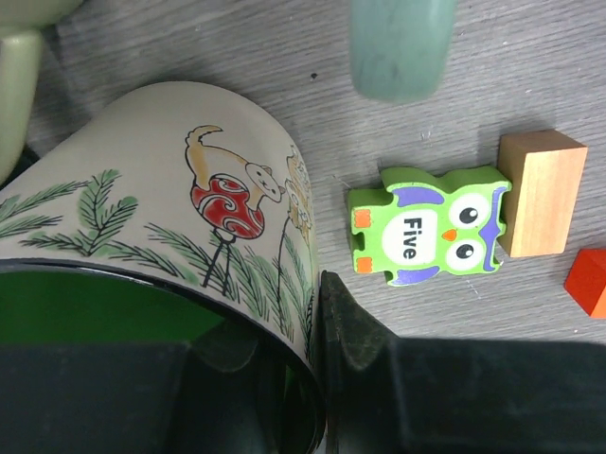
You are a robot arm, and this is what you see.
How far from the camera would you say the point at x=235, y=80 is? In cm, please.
17 centimetres
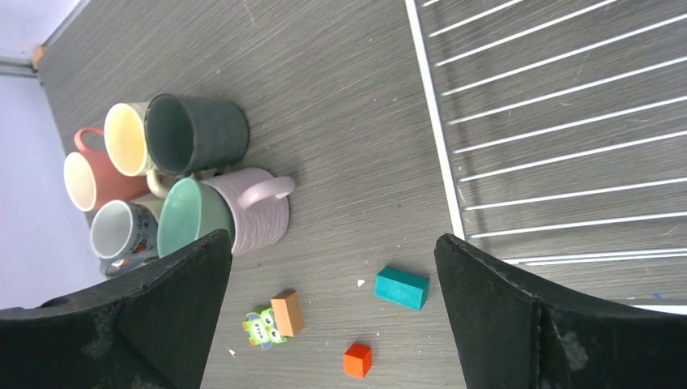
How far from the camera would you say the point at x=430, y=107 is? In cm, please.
26 centimetres
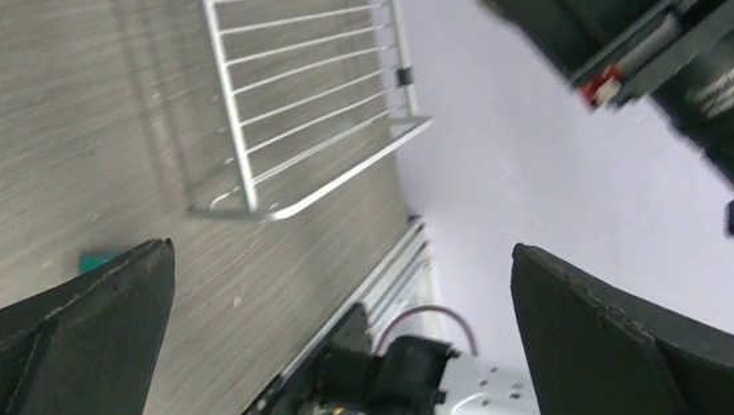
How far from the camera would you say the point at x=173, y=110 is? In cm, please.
44 centimetres
